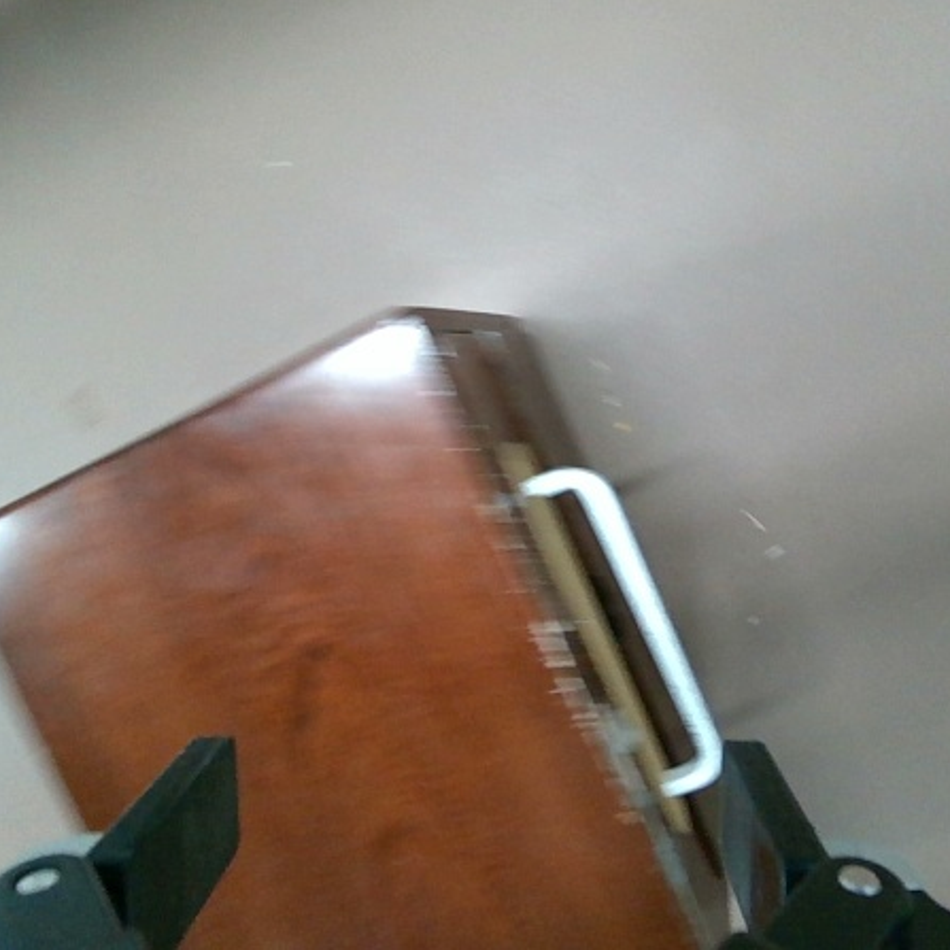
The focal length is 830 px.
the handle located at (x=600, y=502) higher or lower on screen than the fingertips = higher
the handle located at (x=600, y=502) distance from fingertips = 22.5 cm
